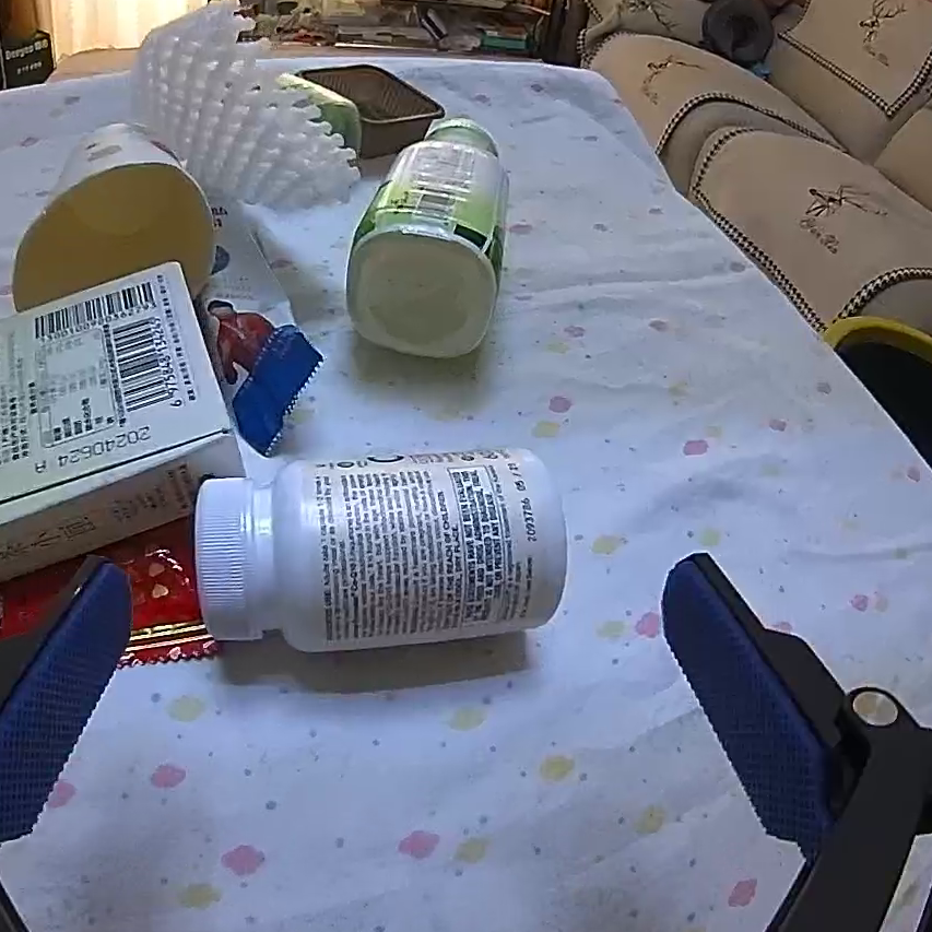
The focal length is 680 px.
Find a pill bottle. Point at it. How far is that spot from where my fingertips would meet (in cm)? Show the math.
Where the fingertips would meet: at (388, 560), depth ≈ 13.1 cm
Pill bottle: at (410, 550), depth ≈ 14.1 cm
Forward = object depth - fingertip depth = 14.1 - 13.1 = 1.0 cm
Right of the fingertips ≈ 0.5 cm
Down from the fingertips ≈ 0.0 cm
Total distance = √(forward² + right² + down²) = √(1.0² + 0.5² + 0.0²) = 1.1 cm
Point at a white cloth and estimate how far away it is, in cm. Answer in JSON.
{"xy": [495, 860], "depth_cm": 12.8}
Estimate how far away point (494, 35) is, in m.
2.26
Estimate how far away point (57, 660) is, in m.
0.08
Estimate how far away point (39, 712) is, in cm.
7.3
